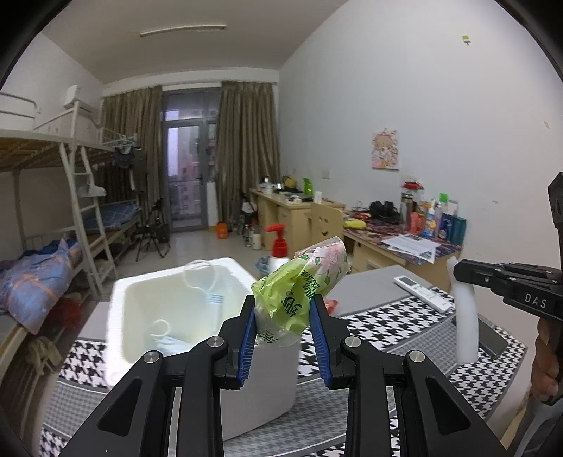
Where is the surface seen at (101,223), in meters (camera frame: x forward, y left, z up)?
(1.461, 1.667, 0.196)

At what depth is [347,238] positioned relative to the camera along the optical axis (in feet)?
3.735

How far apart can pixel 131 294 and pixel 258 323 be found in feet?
0.679

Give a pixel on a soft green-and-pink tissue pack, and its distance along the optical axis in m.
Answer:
(303, 281), 0.115 m

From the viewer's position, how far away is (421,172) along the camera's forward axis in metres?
1.138

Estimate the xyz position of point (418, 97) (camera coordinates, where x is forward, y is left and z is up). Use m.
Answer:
(0.973, -0.897, 0.978)

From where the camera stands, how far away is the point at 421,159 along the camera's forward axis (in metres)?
1.114

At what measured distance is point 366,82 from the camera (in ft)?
4.512

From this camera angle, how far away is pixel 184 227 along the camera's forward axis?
370.2 centimetres

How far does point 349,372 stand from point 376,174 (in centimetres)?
176.3

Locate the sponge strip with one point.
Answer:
(466, 323)

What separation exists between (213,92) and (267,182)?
2109 millimetres

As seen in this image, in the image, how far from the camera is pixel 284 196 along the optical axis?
2.441 meters

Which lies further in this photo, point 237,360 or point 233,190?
point 233,190

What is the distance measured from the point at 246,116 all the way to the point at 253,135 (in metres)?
0.387

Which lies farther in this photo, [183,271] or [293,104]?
[293,104]

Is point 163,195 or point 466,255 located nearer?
point 466,255

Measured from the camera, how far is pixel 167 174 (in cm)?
331.0

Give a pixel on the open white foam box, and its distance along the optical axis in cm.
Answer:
(120, 316), 16.3 cm

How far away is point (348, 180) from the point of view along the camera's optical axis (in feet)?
6.300
